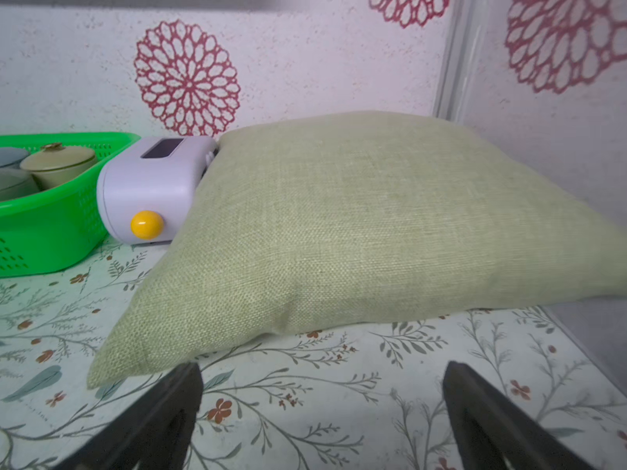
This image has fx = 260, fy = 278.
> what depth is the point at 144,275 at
31.5 centimetres
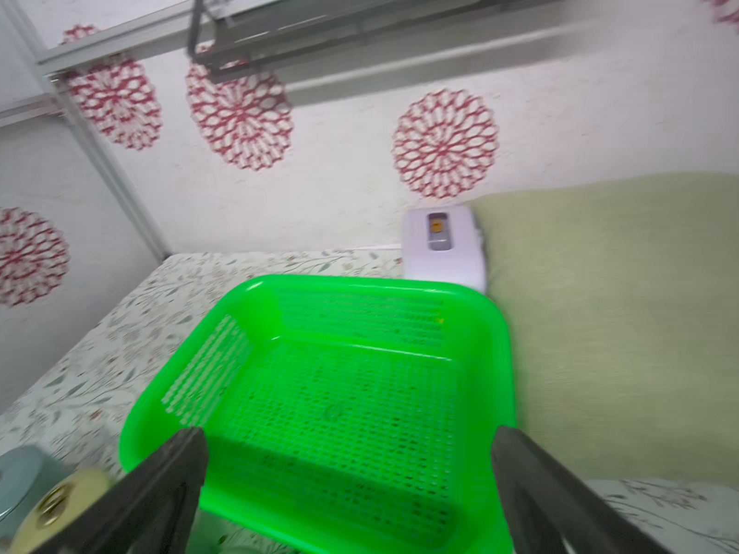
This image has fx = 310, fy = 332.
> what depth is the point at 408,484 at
32.5 centimetres
